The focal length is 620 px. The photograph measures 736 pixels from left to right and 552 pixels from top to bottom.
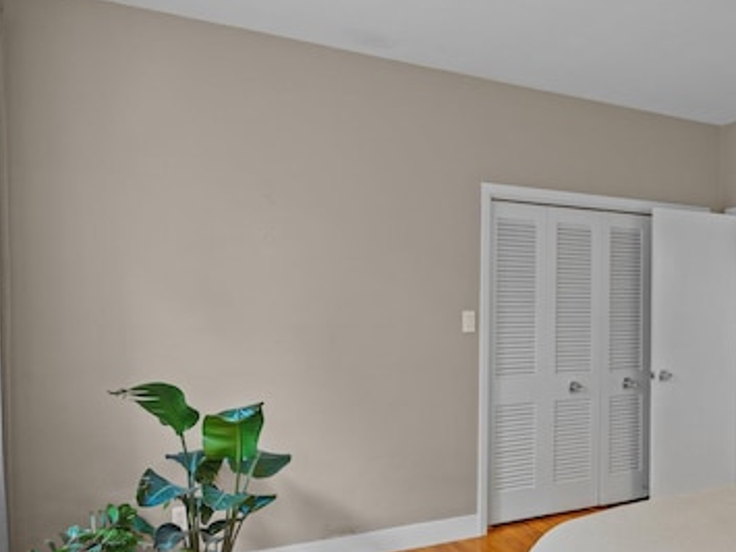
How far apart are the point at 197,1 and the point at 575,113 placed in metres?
2.21

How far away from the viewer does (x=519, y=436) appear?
11.8 feet

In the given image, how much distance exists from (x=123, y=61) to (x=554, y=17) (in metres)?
1.91

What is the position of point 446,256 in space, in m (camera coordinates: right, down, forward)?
(0.44, -0.11, 3.38)

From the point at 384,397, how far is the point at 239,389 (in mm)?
735

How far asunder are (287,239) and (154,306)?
67 cm

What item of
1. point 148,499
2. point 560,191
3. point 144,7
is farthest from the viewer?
point 560,191

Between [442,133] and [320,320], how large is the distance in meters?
1.23

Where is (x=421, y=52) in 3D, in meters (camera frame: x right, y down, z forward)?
(0.29, -1.15, 3.23)

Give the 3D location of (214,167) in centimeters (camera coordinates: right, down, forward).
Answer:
(-69, -50, 298)

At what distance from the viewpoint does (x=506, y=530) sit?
11.4 feet

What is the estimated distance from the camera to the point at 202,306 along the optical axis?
2.95 metres

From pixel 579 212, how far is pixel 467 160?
0.86m

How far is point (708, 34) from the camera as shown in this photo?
2809mm

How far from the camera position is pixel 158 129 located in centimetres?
291

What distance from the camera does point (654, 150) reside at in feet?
13.0

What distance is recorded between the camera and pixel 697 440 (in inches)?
151

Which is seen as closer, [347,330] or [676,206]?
[347,330]

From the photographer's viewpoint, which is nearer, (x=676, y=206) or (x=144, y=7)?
(x=144, y=7)

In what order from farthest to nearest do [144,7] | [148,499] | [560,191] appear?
[560,191], [144,7], [148,499]

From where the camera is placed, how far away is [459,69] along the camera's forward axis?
11.2 ft

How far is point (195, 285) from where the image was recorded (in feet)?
9.64

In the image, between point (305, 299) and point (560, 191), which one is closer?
point (305, 299)
